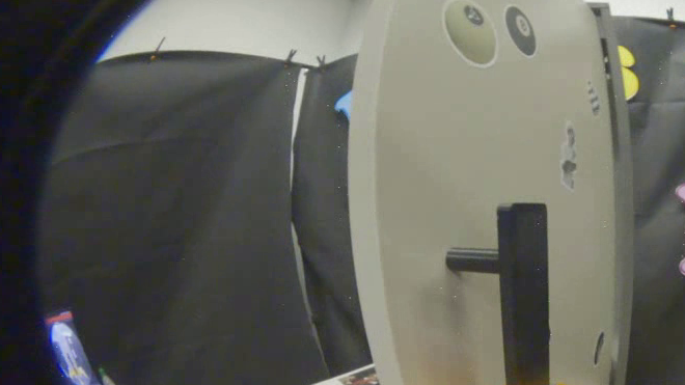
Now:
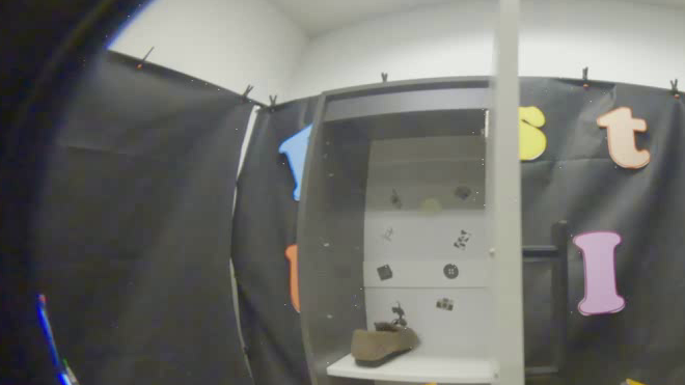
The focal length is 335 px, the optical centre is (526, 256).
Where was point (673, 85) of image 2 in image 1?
out of view
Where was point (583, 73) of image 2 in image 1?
[668, 13]
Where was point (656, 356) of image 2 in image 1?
out of view
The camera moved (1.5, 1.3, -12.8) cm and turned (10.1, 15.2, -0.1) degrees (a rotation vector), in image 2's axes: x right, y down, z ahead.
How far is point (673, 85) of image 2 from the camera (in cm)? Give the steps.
In image 1: out of view, so can't triangulate
Estimated depth: about 111.0 cm
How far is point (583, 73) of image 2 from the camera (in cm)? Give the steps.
In image 1: (668, 13)
Lens distortion: too large to triangulate
Estimated depth: about 111.9 cm
